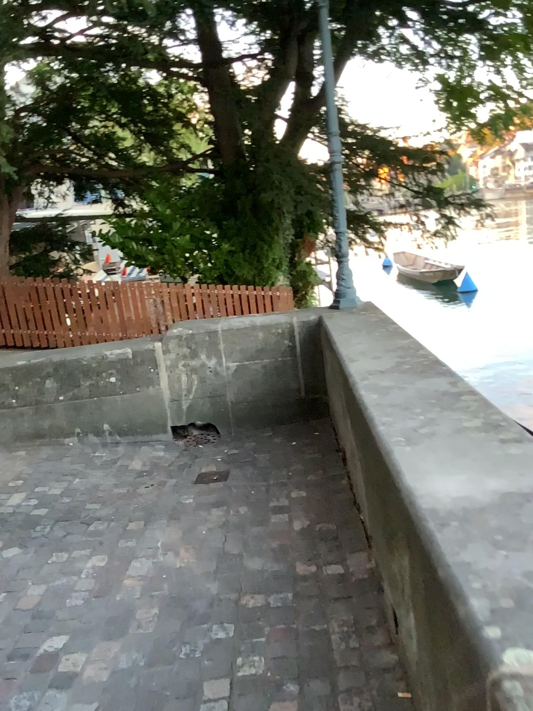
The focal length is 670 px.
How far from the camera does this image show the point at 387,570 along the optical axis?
2.38 meters

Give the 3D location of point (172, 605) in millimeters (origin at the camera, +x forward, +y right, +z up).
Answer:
(2629, -368, -976)

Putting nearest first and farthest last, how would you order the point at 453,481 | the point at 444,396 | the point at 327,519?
1. the point at 453,481
2. the point at 444,396
3. the point at 327,519

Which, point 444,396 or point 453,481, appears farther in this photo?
point 444,396

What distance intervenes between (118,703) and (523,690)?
1501mm

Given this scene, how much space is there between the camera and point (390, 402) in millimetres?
2486

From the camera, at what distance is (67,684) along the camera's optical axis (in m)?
2.21

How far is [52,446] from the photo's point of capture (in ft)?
15.9

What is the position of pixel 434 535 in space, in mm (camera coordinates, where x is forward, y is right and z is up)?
(1511, 376, -403)

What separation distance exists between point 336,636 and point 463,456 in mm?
846

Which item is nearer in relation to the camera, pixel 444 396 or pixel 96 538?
pixel 444 396

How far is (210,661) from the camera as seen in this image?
225cm

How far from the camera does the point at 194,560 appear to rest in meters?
2.99

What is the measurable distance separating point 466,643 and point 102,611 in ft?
6.03

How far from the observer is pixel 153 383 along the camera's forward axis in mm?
4949

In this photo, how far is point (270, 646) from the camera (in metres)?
2.30

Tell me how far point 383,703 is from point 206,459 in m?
2.55

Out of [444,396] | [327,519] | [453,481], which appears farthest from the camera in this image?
[327,519]

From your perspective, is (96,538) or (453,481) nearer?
(453,481)

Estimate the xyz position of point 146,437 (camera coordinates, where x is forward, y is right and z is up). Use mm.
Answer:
(4950, -880, -605)

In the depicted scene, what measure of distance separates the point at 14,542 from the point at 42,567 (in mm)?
378

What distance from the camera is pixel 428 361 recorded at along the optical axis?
305 cm

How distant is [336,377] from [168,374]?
5.45ft
